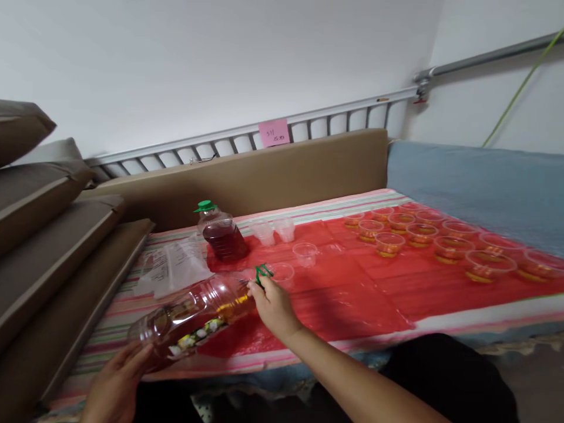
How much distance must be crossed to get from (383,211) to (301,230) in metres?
0.300

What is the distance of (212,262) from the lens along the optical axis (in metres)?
0.631

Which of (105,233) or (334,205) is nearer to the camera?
(105,233)

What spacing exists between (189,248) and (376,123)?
1.186m

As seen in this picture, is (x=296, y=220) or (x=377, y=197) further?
(x=377, y=197)

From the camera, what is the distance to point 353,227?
72.1cm

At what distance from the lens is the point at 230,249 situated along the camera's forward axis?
24.62 inches

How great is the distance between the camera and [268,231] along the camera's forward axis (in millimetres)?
647

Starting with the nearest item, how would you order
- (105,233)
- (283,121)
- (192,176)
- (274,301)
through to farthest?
(274,301)
(105,233)
(192,176)
(283,121)

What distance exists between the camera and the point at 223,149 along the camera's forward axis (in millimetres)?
928

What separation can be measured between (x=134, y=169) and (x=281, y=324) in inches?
44.94

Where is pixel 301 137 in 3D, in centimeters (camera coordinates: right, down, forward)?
(9.9, -50.9, 97.3)

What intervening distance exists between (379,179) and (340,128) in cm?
40.2

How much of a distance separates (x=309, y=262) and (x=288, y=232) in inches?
5.99

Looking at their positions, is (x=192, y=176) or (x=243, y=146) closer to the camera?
(x=192, y=176)

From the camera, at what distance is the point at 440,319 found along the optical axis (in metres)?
0.403

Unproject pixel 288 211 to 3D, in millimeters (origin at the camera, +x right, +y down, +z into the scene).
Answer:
(25, 2, 879)

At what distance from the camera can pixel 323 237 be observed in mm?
686

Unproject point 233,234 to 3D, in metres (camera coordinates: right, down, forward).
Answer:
(-0.162, 0.103, 0.594)

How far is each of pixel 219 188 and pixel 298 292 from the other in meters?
0.668

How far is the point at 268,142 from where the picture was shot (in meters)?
0.929

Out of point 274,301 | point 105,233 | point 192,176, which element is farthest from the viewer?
point 192,176

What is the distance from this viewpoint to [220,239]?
0.592 m
